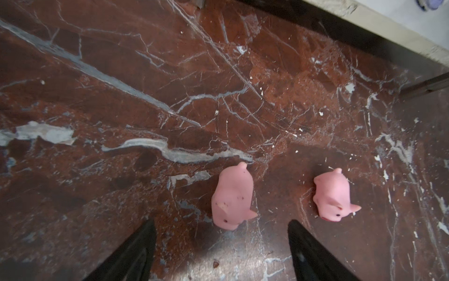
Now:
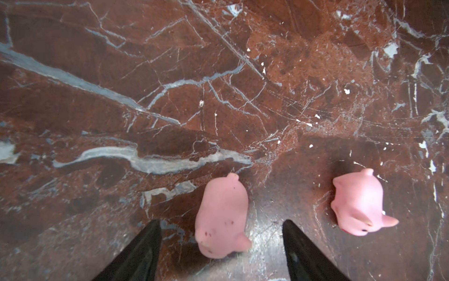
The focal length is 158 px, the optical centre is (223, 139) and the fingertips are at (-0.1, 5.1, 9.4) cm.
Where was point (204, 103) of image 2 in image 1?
[218, 112]
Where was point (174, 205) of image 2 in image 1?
[193, 189]
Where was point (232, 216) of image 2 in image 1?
[242, 193]
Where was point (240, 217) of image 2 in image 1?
[248, 195]
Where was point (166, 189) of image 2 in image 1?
[187, 175]
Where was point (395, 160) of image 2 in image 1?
[358, 168]
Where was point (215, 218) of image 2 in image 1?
[230, 193]
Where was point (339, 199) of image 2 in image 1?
[319, 192]
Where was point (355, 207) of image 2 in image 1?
[330, 197]
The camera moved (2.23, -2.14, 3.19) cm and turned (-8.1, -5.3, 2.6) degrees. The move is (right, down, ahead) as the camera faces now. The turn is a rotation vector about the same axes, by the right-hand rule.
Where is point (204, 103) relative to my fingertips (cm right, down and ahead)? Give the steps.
Match in image 1: (218, 112)
Lens distortion: small
With the camera's turn undone = (218, 112) rotated by (8.1, 5.3, -2.6) degrees = (231, 88)
Disparity in x = 231 - 204 = 27 px
Pixels from centre = 231 - 223 = 8 px
Depth = (focal length * move right - pixels from centre * move ahead) / disparity = (158 * 2.23 - 8 * 3.19) / 27 = (352.34 - 25.52) / 27 = 326.82 / 27 = 12.1 cm
Right of the camera: about -1.5 cm
Down from the camera: about -2.6 cm
Offset = (right, down, depth) - fingertips = (-1.5, -2.6, 12.1) - (-0.1, 5.1, 9.4) = (-1.4, -7.7, 2.7) cm
Between the fingers? no
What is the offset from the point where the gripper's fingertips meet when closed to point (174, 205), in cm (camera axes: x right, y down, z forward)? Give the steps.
Match in image 1: (193, 189)
Lens distortion: small
With the camera's turn undone = (193, 189) rotated by (8.1, 5.3, -2.6) degrees = (210, 166)
Disparity in y = 166 - 205 = -39 px
Pixels from centre = 166 - 139 = 27 px
Depth = (focal length * move down - pixels from centre * move ahead) / disparity = (158 * (-2.14) - 27 * 3.19) / (-39) = (-338.12 - 86.13) / (-39) = -424.25 / (-39) = 10.9 cm
Right of the camera: about -3.4 cm
Down from the camera: about 4.3 cm
Offset = (right, down, depth) - fingertips = (-3.4, 4.3, 10.9) - (-0.1, 5.1, 9.4) = (-3.3, -0.8, 1.5) cm
Between the fingers? no
